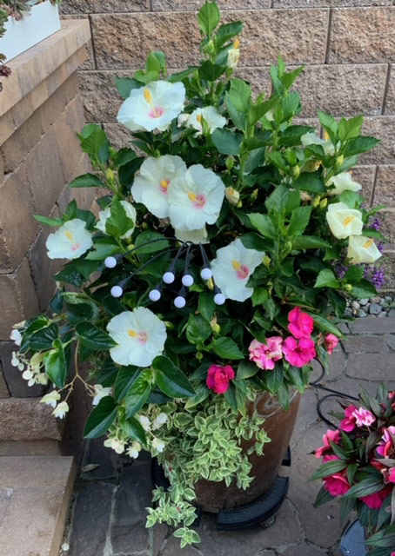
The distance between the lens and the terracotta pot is 1.82 m.
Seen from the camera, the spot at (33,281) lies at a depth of 1.83 m.
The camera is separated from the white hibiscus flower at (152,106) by 1.52 m.
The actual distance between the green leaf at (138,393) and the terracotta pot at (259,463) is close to 0.46 m.
